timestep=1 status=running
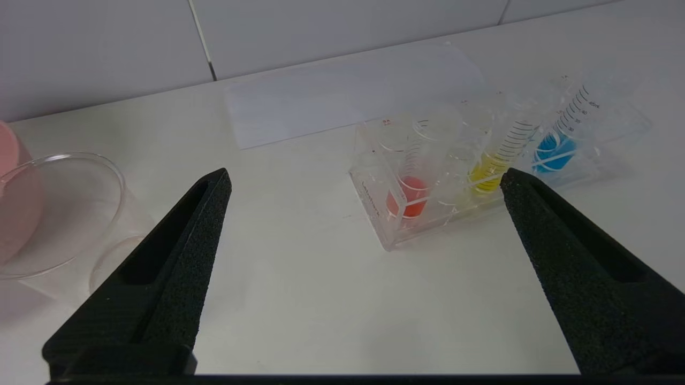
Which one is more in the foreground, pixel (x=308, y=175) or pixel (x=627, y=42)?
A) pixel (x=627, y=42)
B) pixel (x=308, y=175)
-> B) pixel (x=308, y=175)
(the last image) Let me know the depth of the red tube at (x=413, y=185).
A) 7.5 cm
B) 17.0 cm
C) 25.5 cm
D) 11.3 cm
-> C) 25.5 cm
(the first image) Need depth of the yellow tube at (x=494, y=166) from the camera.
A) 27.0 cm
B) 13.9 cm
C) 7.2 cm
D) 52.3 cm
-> A) 27.0 cm
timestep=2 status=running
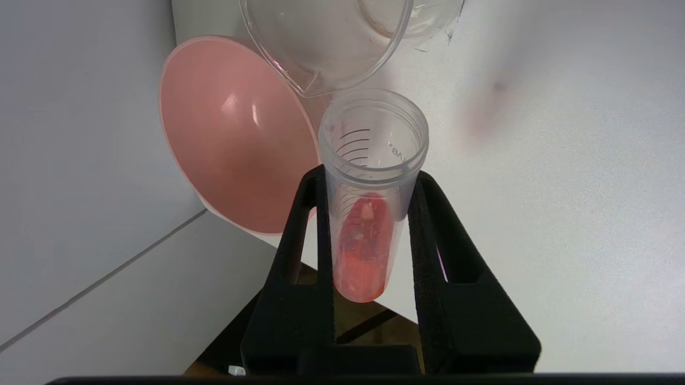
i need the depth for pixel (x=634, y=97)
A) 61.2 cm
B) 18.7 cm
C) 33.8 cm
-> B) 18.7 cm
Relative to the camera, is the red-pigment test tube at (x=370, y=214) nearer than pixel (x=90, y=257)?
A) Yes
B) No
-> A) Yes
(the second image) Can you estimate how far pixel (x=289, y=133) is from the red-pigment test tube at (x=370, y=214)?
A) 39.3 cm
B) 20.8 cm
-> B) 20.8 cm
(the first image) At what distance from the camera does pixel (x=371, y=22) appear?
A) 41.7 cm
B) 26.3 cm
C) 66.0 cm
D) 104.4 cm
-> A) 41.7 cm
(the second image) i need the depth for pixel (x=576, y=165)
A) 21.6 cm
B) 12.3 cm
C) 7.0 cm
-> A) 21.6 cm
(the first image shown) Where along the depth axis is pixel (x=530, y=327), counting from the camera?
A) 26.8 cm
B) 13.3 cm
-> A) 26.8 cm
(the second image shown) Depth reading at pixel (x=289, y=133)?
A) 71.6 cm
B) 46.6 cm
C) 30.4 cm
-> C) 30.4 cm
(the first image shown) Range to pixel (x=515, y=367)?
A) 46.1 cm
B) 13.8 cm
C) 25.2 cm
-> C) 25.2 cm
